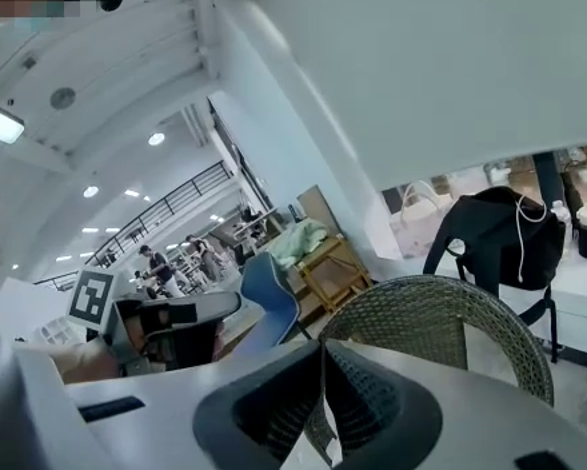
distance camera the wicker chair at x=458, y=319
about 323 millimeters

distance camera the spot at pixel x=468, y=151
about 540 millimeters

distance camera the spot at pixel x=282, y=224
about 2467 millimeters

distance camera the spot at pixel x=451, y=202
about 720 millimeters

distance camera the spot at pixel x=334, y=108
about 1087 millimeters

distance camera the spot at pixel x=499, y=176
about 661 millimeters

